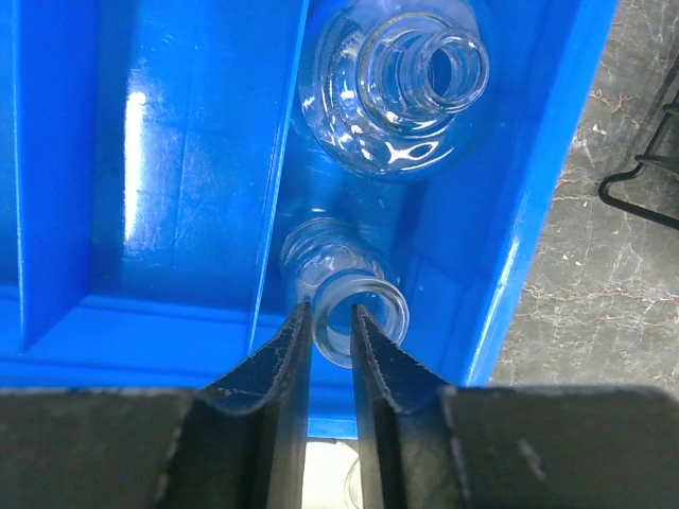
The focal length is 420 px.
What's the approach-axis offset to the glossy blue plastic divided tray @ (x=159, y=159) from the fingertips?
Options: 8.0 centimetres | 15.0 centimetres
8.0 centimetres

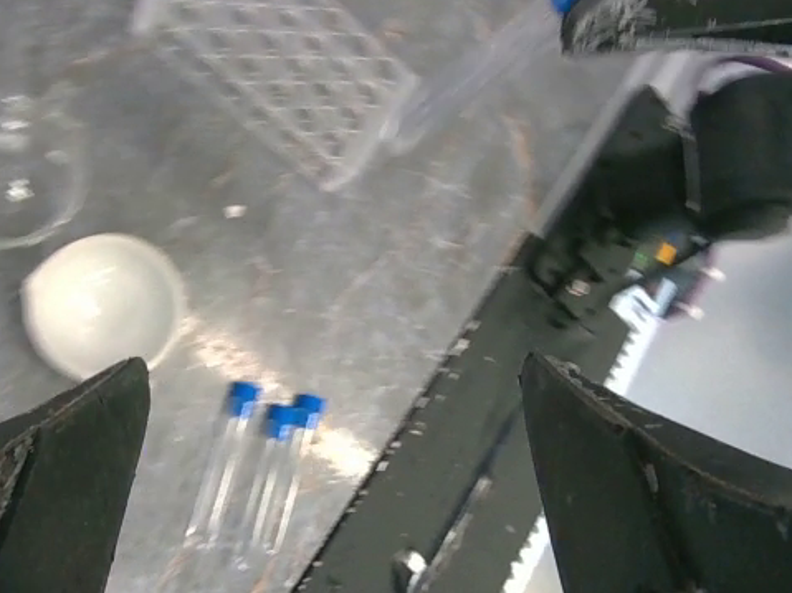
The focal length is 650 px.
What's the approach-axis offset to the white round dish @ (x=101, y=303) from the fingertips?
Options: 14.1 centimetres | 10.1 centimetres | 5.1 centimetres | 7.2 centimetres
10.1 centimetres

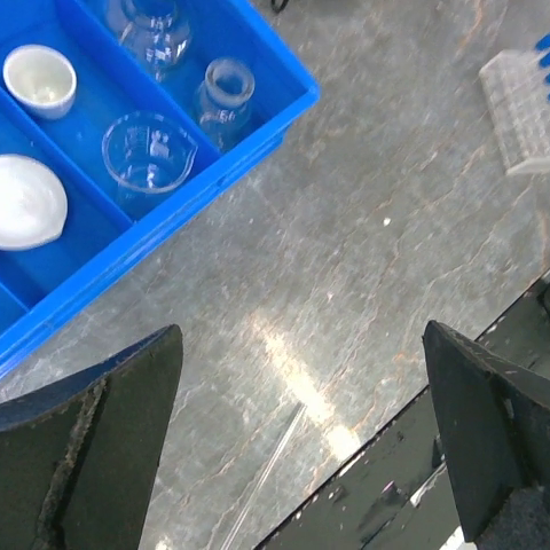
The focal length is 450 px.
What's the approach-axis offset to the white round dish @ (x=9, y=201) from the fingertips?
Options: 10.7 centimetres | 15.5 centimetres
15.5 centimetres

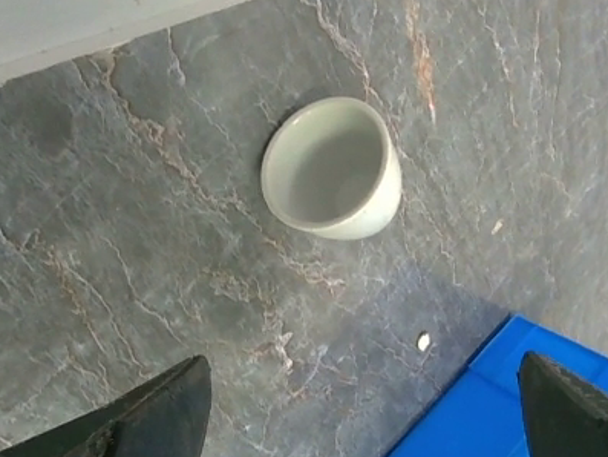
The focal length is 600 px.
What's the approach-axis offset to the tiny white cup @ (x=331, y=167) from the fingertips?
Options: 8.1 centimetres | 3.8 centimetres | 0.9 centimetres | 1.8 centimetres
8.1 centimetres

